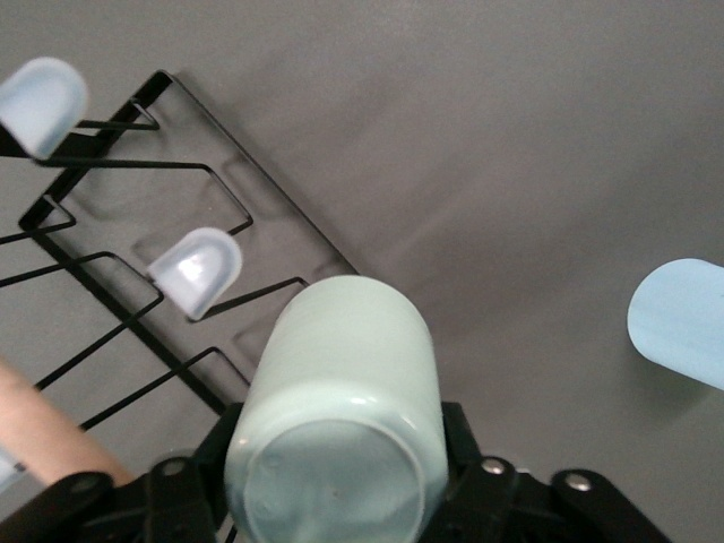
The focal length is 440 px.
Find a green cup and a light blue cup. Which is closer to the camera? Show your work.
Green cup: at (339, 396), depth ≈ 11.0 cm
Light blue cup: at (679, 321), depth ≈ 25.9 cm
Comparison: 11.0 < 25.9
Closer to the camera: green cup
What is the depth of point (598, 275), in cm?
29.2
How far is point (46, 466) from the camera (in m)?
0.105
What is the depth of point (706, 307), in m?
0.247
